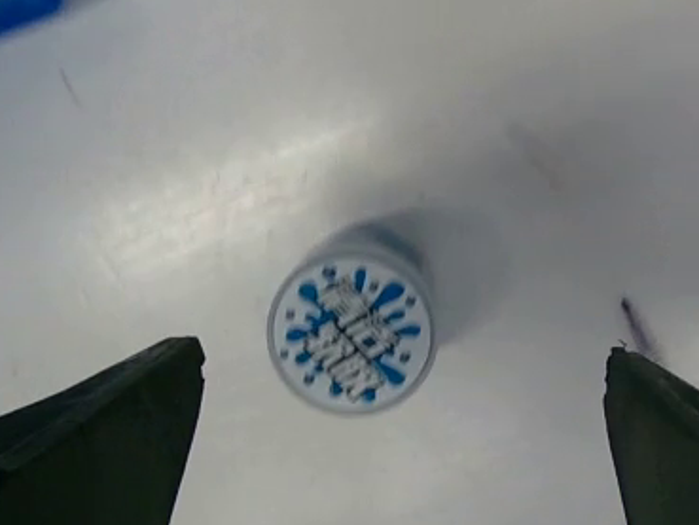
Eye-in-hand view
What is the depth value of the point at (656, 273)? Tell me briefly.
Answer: 33.0 centimeters, roughly.
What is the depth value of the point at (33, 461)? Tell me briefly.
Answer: 9.2 centimeters, roughly.
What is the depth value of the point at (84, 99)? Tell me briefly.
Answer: 34.1 centimeters, roughly.
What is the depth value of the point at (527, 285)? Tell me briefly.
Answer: 33.6 centimeters, roughly.
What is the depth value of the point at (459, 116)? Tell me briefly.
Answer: 32.8 centimeters, roughly.
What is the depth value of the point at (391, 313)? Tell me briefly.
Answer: 27.4 centimeters, roughly.
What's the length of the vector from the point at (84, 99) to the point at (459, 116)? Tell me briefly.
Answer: ~16.5 centimeters
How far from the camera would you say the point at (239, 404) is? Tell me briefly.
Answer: I'd estimate 35.6 centimeters.
